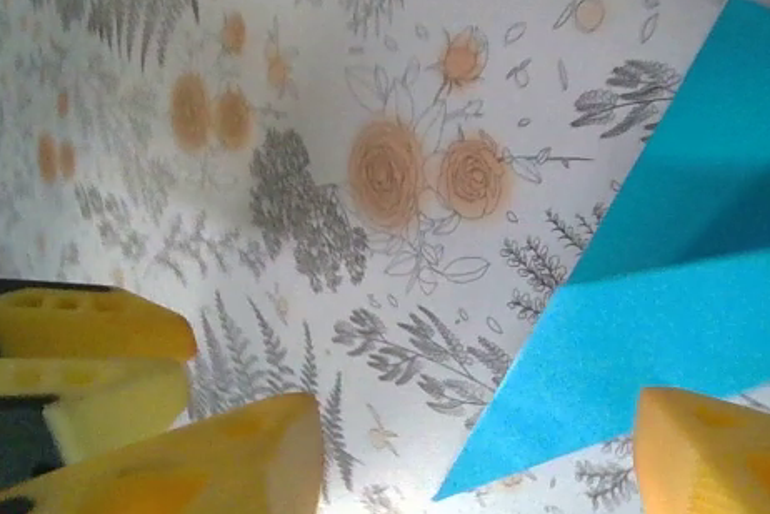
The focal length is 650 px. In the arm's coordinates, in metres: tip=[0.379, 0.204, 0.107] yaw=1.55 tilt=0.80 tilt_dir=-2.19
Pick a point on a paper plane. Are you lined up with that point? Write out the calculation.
Paper plane: pixel (767, 249)
Spot straight below the gripper: (703, 307)
Error right in the picture ≈ 0.015 m
Error up in the picture ≈ 0.015 m
Picture right, in the arm's axes = (cos(yaw), sin(yaw)) = (cos(1.55), sin(1.55)) = (0.021, 1.000)
Picture up, in the arm's axes = (-sin(yaw), cos(yaw)) = (-1.000, 0.021)
Move = error right × picture right + error up × picture up = 0.015 × (0.021, 1.000) + 0.015 × (-1.000, 0.021) = (-0.015, 0.015) m
Goal = tip + move = (0.379, 0.204) + (-0.015, 0.015) = (0.364, 0.219) m
Length of the move = √((-0.015)² + 0.015²) = 0.021 m
Lined up (within 0.02 m)? 0.021 ≥ 0.02, so no
